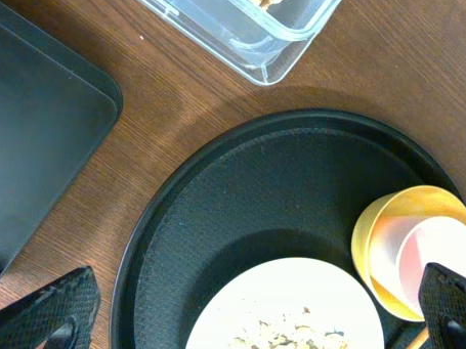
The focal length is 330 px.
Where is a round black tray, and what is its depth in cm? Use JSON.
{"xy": [264, 199], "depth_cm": 30.8}
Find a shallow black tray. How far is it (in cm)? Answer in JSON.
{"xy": [28, 103], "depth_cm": 26.0}
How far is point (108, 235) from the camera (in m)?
0.274
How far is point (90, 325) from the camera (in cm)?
9.2
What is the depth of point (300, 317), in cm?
30.5
